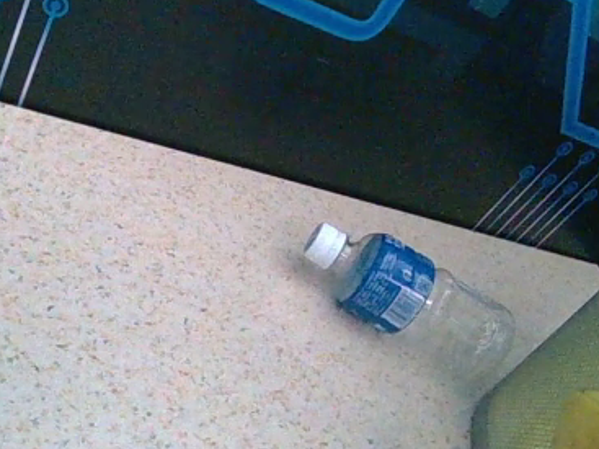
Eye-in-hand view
### Please tell me the depth of the spot at [219, 53] as seen from the camera. Answer in a sentence.
That's 48.0 cm.

### Please tell me the depth of the spot at [443, 444] as seen from the camera. Answer in a sentence.
That's 45.3 cm.

### Please tell me the depth of the spot at [389, 46] as seen from the camera. Answer in a sentence.
That's 52.3 cm.

### Please tell me the depth of the spot at [562, 379] as seen from the camera. Answer in a sentence.
That's 41.9 cm.

### Please tell me the depth of the spot at [322, 165] as seen from the camera. Answer in a sentence.
That's 59.8 cm.

### Please tell me the depth of the spot at [545, 62] as seen from the camera. Answer in a sentence.
That's 58.7 cm.

### Report the depth value at the spot at [48, 97]. Tell me briefly.
Close to 46.1 cm.

